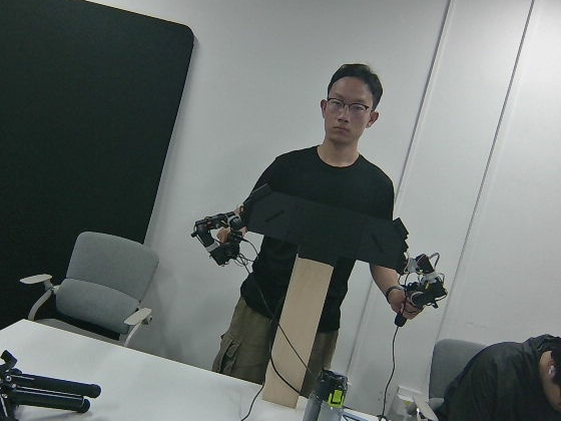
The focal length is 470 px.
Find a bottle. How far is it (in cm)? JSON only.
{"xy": [324, 410], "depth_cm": 87.6}
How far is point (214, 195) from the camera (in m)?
2.537
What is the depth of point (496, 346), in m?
1.680
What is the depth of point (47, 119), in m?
2.398
